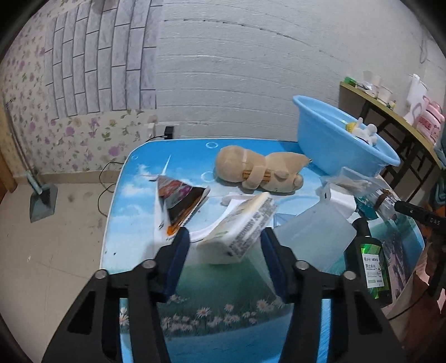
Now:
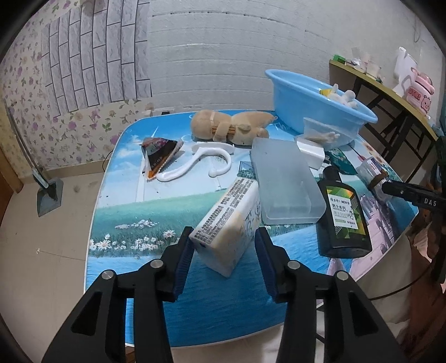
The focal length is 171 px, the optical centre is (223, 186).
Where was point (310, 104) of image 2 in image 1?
[344, 146]
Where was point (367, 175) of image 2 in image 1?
[385, 217]
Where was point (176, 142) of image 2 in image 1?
[202, 190]
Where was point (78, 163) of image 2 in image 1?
[74, 171]
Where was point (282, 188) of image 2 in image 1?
[328, 258]
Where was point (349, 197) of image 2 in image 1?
[377, 253]
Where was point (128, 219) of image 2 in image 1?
hidden
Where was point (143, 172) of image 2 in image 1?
[159, 226]
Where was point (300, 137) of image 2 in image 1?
[332, 182]
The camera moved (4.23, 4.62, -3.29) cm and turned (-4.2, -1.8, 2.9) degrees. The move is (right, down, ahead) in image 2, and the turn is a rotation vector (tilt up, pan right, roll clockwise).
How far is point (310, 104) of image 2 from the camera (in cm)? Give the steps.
Match in image 1: (344, 146)
Lens distortion: too large to triangulate
Depth ≈ 22.0 cm
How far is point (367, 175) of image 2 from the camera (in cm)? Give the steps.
Match in image 1: (385, 217)
Lens distortion: too large to triangulate
Depth ≈ 22.7 cm
